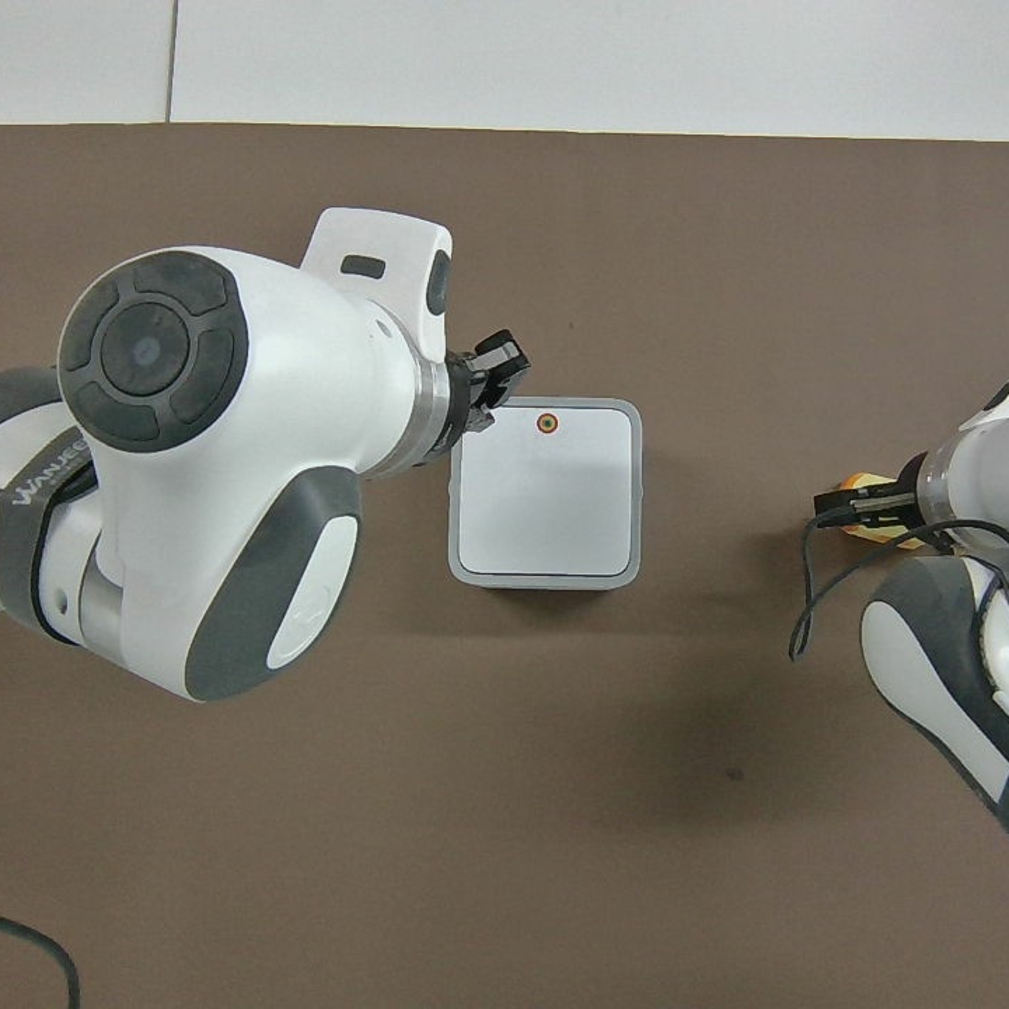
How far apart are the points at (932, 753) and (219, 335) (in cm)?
74.5
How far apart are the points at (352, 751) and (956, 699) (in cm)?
53.7
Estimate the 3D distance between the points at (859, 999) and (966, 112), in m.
0.830
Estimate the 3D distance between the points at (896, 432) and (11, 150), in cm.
88.8
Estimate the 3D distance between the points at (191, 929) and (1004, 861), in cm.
71.0
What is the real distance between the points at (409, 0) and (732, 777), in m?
0.810
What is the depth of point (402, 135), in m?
0.931
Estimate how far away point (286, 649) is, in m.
0.404
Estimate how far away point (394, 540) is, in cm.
87.6
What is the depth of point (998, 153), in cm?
93.1
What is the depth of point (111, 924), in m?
0.816
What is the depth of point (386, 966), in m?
0.824
